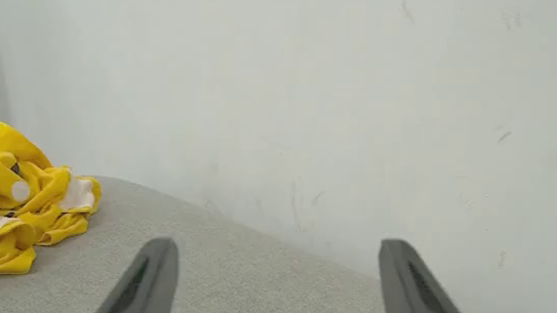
Camera-wise, pixel (146, 132) or pixel (222, 70), which is closer?
Answer:
pixel (222, 70)
I'm trying to figure out if pixel (209, 41) or pixel (431, 139) is closer to the camera. Which?
Answer:
pixel (431, 139)
Which is nearest the camera out of pixel (490, 226) and pixel (198, 150)?
Answer:
pixel (490, 226)
In this picture, how far from the camera is pixel (554, 120), in cm? Digits only.
Answer:
46.5
